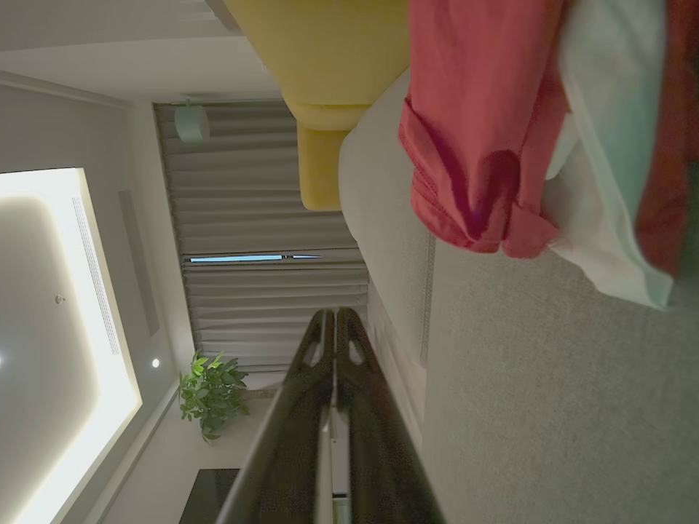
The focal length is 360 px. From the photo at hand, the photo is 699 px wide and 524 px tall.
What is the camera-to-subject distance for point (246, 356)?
405.6 centimetres

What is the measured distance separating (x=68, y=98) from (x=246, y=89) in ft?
4.156

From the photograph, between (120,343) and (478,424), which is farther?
(120,343)

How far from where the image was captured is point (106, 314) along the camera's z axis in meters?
2.694

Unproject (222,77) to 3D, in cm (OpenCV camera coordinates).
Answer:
(-81.8, -118.5, 235.3)

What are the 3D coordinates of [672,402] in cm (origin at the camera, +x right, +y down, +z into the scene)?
(11.0, 4.8, 11.9)

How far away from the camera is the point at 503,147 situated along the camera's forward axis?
134 mm

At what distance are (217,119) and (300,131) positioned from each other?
3.900ft

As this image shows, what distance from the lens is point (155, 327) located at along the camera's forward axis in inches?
141.36

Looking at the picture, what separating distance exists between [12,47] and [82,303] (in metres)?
1.626

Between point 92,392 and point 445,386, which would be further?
point 92,392

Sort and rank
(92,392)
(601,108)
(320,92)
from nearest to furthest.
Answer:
(601,108)
(320,92)
(92,392)

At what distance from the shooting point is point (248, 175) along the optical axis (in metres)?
3.533

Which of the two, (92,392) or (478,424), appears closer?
(478,424)

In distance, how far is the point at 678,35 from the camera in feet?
0.311

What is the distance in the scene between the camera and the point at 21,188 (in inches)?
79.94

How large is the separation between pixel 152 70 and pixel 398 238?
7.201 feet

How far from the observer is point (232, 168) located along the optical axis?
3.506 metres

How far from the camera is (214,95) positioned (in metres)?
3.077

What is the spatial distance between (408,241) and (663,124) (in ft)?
1.713

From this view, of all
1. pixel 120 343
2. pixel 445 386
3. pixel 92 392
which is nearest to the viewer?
pixel 445 386

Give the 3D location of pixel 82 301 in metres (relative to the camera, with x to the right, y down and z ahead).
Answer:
(-1.920, 0.281, 2.455)

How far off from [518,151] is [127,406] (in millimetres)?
3534
